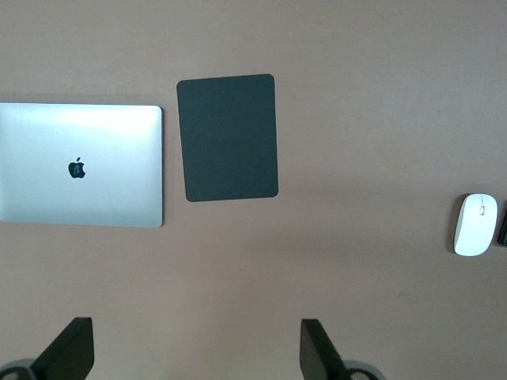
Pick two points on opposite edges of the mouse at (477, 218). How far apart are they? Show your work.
Physical size ≈ 11.2 cm
Opposite edges: (470, 256), (482, 194)
Apparent size = √((482 − 470)² + (256 − 194)²) = 63 px
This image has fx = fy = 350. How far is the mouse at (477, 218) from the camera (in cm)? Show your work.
Depth = focal length × physical size ÷ apparent size = 350 × 11.2 ÷ 63 = 62.2 cm
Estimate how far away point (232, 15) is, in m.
0.571
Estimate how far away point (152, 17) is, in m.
0.575
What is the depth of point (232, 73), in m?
0.588
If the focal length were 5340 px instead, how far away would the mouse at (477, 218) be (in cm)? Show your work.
Depth = focal length × physical size ÷ apparent size = 5340 × 11.2 ÷ 63 = 949.3 cm
